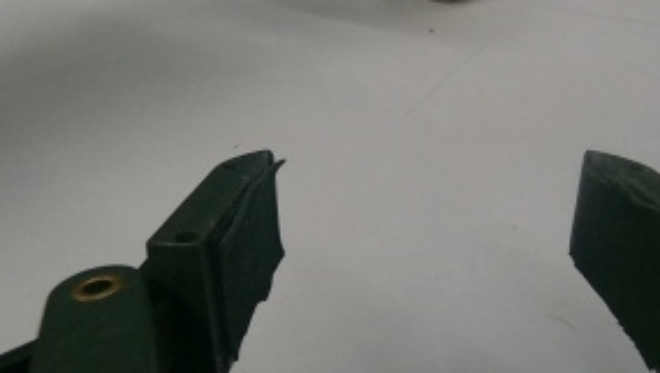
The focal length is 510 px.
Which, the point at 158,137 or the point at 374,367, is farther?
the point at 158,137

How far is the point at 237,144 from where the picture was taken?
24.2 cm

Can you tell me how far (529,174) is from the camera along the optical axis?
0.188 metres

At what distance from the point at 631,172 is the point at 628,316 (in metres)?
0.025

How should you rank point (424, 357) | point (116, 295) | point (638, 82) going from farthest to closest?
point (638, 82)
point (424, 357)
point (116, 295)

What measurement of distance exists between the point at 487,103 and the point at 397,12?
0.123m

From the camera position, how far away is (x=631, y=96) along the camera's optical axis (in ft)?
0.691

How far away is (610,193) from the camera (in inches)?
3.27

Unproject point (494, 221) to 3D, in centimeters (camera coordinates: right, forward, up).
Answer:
(5.9, 17.4, -1.2)

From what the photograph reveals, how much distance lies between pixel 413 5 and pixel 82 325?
307mm

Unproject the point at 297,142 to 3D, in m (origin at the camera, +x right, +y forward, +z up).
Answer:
(-0.014, 0.234, 0.020)

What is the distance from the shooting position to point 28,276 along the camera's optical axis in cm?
20.2

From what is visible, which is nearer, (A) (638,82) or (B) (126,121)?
(A) (638,82)

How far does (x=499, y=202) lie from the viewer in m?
0.181

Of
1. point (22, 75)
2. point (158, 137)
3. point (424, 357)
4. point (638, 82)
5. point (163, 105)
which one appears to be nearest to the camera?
point (424, 357)

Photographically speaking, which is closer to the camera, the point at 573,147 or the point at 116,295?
the point at 116,295

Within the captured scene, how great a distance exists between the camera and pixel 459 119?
0.223 metres

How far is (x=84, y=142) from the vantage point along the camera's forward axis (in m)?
0.269

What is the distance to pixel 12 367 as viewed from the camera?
6.8 centimetres

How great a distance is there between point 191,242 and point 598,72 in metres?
0.226

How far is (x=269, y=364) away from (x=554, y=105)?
0.162m

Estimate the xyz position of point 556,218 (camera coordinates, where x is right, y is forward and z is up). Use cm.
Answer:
(8.0, 16.9, -1.1)

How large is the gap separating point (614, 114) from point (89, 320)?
0.693 ft
